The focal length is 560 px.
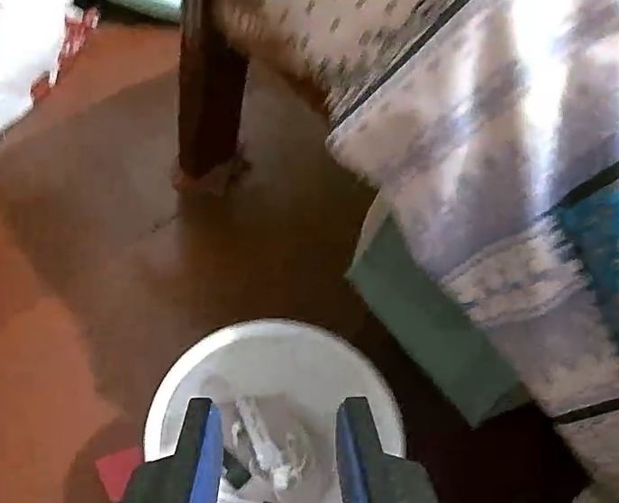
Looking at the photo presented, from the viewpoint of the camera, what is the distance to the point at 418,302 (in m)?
0.58

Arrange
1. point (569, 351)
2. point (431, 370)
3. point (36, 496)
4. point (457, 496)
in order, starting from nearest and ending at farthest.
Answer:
point (569, 351) → point (36, 496) → point (457, 496) → point (431, 370)

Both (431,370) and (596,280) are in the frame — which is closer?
(596,280)

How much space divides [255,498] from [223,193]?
37.5cm

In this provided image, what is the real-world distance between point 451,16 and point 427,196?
0.310 feet

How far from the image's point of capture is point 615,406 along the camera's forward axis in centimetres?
27.0

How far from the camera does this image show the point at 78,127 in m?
0.70

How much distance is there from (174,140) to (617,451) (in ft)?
2.07

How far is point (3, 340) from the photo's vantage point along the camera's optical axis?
543mm

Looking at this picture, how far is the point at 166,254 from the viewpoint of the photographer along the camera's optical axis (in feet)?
2.08

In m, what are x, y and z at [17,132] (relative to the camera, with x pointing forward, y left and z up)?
(0.674, 0.400, 0.170)

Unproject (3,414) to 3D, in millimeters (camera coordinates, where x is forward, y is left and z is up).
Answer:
(505, 326, -171)

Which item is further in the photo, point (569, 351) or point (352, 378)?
point (352, 378)

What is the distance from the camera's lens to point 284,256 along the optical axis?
66.6 centimetres

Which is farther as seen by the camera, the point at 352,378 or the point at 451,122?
the point at 352,378

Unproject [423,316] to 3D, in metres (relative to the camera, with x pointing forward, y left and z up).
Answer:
(0.587, -0.123, -0.070)

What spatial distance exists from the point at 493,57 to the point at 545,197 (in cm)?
7.4

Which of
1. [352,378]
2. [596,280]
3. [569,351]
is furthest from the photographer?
[352,378]

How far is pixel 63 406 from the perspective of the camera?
526 millimetres

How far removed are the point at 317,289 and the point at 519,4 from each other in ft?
1.52

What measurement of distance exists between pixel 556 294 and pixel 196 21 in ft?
1.23

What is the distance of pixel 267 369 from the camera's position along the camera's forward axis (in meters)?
0.47

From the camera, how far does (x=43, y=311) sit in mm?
570
